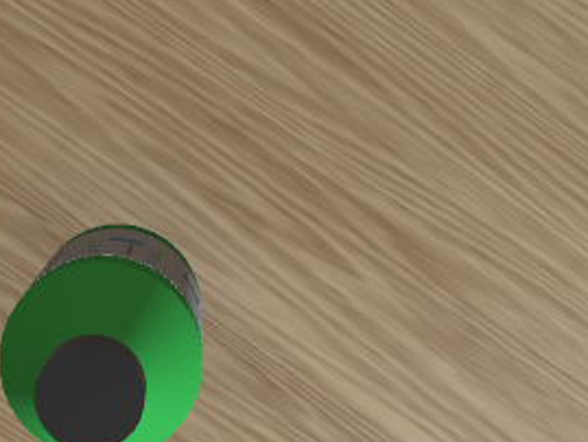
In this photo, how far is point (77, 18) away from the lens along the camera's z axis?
0.462 metres

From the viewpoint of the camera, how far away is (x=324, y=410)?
1.593 feet

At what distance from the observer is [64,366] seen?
1.098 feet

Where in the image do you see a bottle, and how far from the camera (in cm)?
(106, 344), 33.8 cm

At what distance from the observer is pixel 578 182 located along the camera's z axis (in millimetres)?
483

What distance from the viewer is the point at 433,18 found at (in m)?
0.472

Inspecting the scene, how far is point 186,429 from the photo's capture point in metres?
0.482
